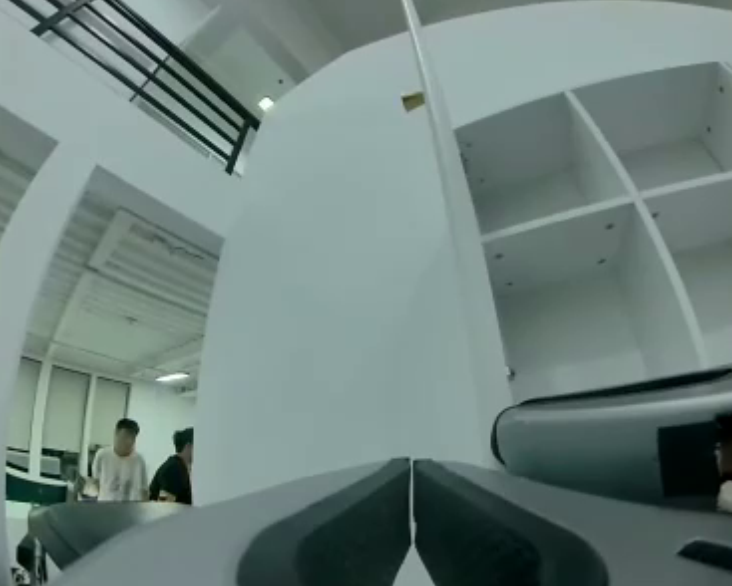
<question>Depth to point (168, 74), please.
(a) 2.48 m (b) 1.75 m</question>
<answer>b</answer>
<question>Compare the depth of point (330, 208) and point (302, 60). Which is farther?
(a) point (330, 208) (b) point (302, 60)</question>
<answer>b</answer>
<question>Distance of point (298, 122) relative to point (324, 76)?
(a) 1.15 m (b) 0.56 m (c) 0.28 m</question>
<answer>b</answer>
